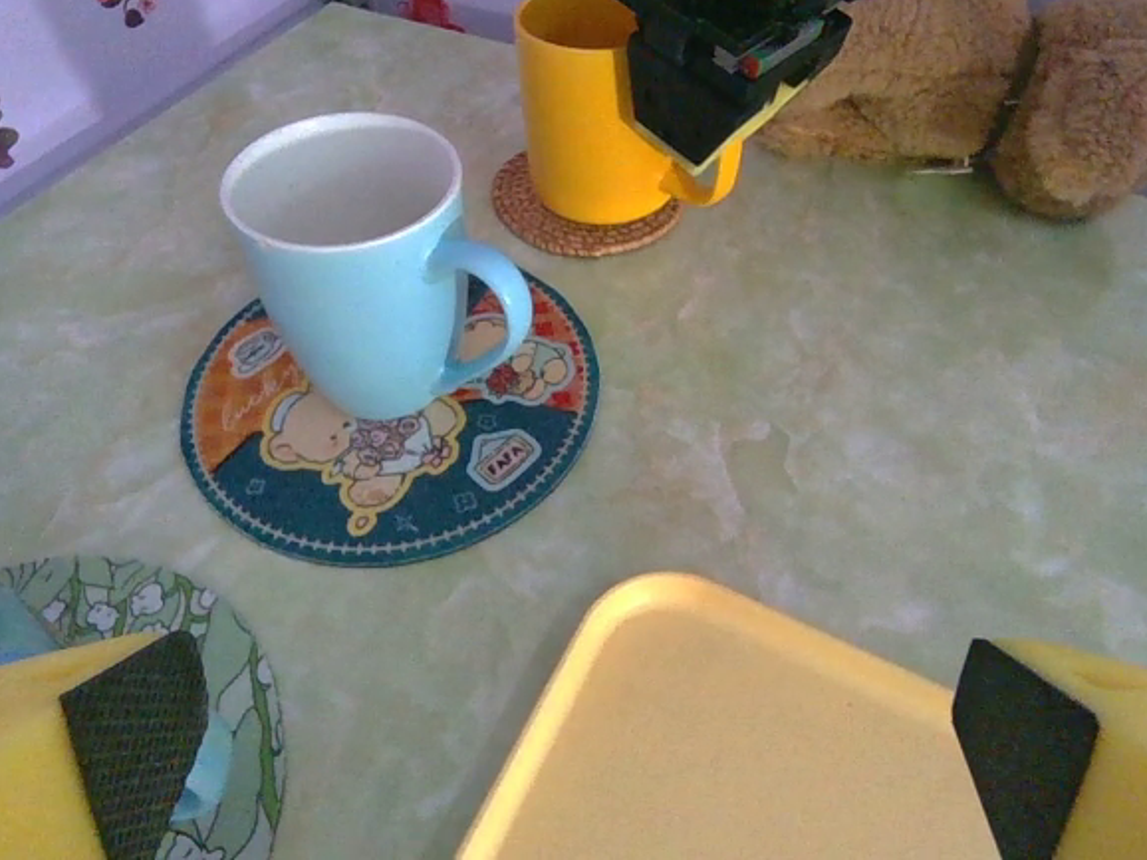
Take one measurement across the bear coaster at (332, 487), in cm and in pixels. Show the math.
True size ≈ 17.4 cm
Opposite edges: (181, 446), (594, 407)
Size in the image = √((594 - 181)² + (446 - 407)²) = 415 px
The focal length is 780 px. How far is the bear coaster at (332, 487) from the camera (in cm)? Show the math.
Distance = focal length × true size / size in the image = 780 × 17.4 / 415 = 32.7 cm
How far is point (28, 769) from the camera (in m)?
0.070
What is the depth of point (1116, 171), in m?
0.350
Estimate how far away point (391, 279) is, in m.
0.262
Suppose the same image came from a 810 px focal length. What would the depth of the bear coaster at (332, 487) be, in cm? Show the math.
Distance = focal length × true size / size in the image = 810 × 17.4 / 415 = 34.0 cm
